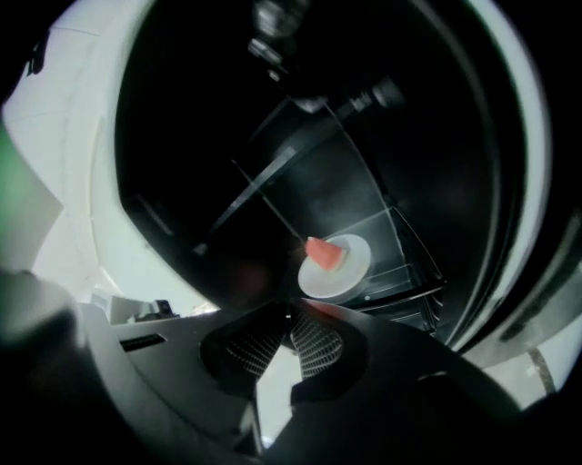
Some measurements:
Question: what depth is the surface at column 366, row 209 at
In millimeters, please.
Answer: 337

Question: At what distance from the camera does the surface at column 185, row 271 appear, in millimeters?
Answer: 187

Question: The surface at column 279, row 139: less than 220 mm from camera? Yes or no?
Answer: no

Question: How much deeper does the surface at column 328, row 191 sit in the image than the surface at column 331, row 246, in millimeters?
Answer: 91

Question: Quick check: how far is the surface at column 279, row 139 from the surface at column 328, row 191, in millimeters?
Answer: 177

